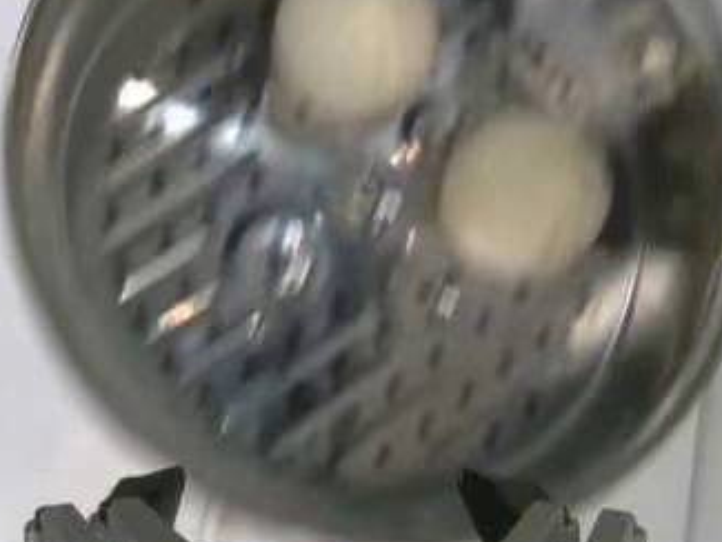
- Would you say the point at (312, 385) sits under 80 centimetres away from the camera?
a: No
b: Yes
- b
- Check whether the distance from the camera to the steamer located at (241, 325) is below 20 centimetres.
a: No
b: Yes
- a
- How much depth separates the point at (34, 156) from the point at (403, 385)?
a: 7.3 centimetres
b: 4.1 centimetres
c: 12.9 centimetres
- a
- Using depth, how far is the point at (205, 187) from the steamer located at (241, 325)?
a: 10.9 centimetres
b: 6.7 centimetres
c: 4.1 centimetres
- b
- Which one is more distant from the lens: the point at (118, 380) or the point at (129, 458)?
a: the point at (118, 380)
b: the point at (129, 458)
- b
- Say the depth of the point at (474, 374).
a: 71.5 centimetres
b: 18.0 centimetres
c: 35.9 centimetres
- c
- How far away does the point at (205, 187) sit from the point where this was shot?
a: 34.4 centimetres
b: 71.8 centimetres
- a
